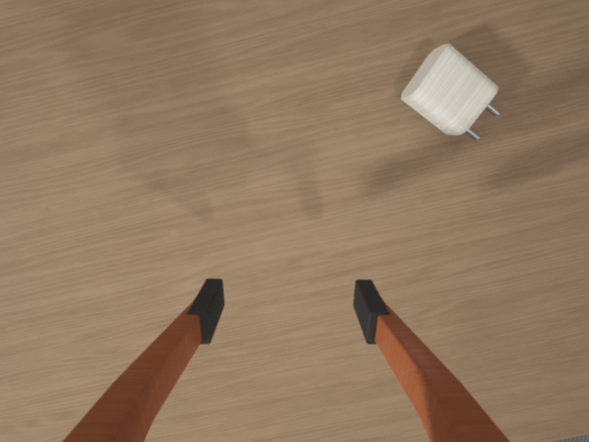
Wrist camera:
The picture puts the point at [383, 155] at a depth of 21 centimeters.
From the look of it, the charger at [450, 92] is 17 centimeters from the camera.
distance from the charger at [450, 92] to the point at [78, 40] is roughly 24 centimeters
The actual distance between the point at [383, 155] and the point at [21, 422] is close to 44 centimeters.
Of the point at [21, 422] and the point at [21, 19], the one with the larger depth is the point at [21, 422].
